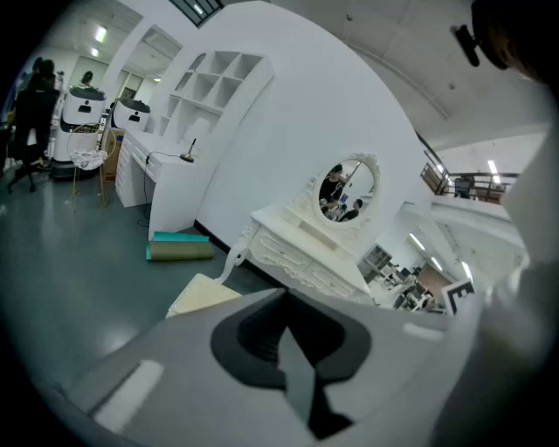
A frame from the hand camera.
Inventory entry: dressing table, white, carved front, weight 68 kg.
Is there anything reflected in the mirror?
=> Yes, people can be seen reflected in it.
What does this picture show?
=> It is a wide-angle view from a gripper in a large indoor workspace, with white furniture against a white wall and machines and office areas in the background.
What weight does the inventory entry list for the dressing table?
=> The entry lists a weight of 68 kg.
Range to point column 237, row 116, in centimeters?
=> Approx. 95.1 centimeters
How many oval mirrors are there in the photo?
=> One mirror.
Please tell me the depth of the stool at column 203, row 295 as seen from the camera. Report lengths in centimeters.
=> Approx. 52.1 centimeters
